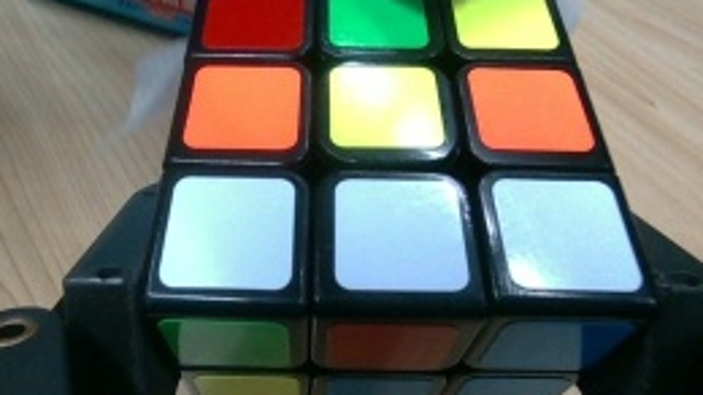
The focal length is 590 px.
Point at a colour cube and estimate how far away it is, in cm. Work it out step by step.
Location: (398, 280)
Edges: (158, 209), (628, 209)
Size in pixels = 628 - 158 = 470 px
Actual size ≈ 5.0 cm
Distance from the camera = focal length · actual size / size in pixels = 590 · 5.0 / 470 = 6.3 cm
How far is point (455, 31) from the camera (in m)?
0.078
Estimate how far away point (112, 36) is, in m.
0.270
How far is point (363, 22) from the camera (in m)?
0.080
